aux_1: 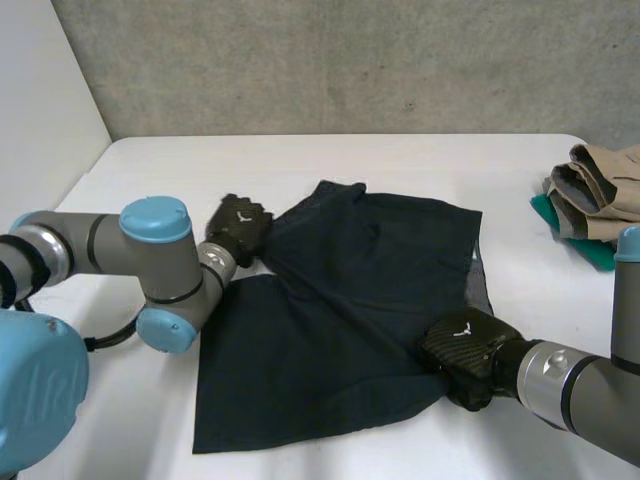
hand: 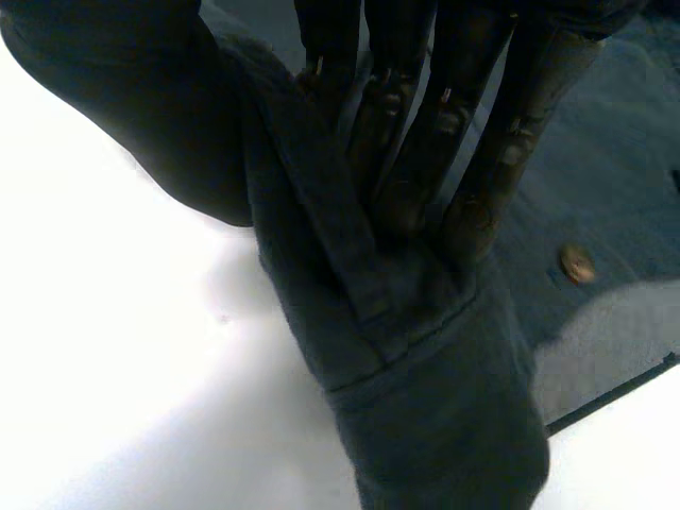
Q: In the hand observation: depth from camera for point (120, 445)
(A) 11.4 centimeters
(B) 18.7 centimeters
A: (A)
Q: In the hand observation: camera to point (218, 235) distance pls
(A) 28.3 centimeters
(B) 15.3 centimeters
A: (B)
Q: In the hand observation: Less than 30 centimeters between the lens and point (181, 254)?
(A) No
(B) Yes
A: (B)
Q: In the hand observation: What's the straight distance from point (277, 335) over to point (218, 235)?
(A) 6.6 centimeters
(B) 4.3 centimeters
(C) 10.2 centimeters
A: (B)
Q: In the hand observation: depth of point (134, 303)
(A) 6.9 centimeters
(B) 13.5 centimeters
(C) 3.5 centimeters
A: (B)
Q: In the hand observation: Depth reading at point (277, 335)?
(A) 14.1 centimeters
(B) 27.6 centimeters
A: (A)
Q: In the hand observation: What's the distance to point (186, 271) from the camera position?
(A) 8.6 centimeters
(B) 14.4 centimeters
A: (B)
